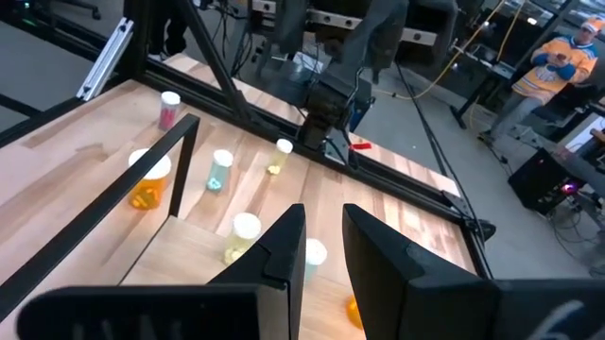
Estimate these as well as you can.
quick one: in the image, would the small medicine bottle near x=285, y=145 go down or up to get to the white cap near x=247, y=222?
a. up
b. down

b.

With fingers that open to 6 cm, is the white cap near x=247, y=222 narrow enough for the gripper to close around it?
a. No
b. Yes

b.

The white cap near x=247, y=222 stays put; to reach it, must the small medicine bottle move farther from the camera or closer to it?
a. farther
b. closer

b.

